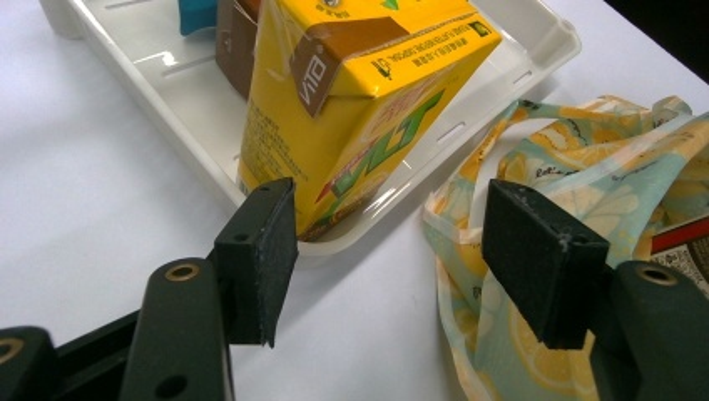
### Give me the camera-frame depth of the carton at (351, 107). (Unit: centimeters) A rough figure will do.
Approximately 9 centimeters

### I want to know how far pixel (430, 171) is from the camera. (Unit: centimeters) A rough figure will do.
Approximately 17 centimeters

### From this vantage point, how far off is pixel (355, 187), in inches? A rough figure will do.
Approximately 6 inches

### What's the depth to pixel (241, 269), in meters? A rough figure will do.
Approximately 0.07 meters

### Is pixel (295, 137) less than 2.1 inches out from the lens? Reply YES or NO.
NO

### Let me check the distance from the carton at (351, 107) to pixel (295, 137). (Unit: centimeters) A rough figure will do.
Approximately 3 centimeters

